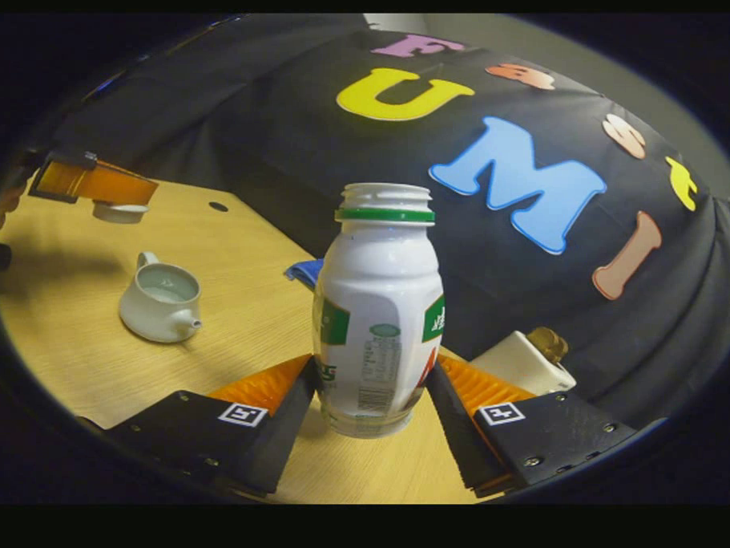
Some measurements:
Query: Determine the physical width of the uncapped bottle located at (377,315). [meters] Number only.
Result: 0.056
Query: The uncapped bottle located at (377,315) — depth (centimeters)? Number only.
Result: 9.8
